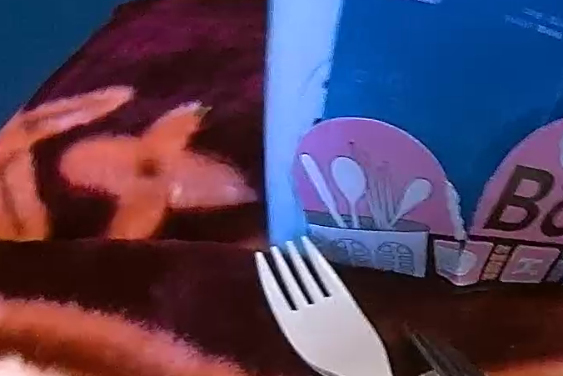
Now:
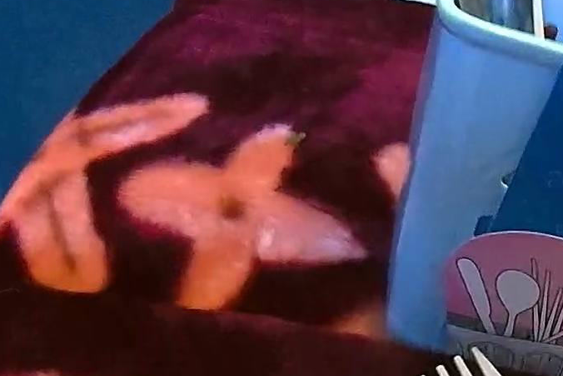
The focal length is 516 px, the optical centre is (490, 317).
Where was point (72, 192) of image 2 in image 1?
[21, 168]
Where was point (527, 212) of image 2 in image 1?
[343, 107]
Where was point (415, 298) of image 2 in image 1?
[287, 212]
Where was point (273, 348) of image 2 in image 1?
[171, 258]
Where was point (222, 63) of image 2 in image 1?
[148, 60]
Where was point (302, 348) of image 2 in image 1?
[194, 256]
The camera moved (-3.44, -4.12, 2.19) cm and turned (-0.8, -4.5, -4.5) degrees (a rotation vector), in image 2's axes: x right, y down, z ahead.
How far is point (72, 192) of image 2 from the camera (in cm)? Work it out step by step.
Match in image 1: (21, 168)
Lens distortion: too large to triangulate
Estimated depth ≈ 15.9 cm
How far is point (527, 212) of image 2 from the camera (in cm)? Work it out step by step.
Match in image 1: (343, 107)
Lens distortion: too large to triangulate
Estimated depth ≈ 11.5 cm
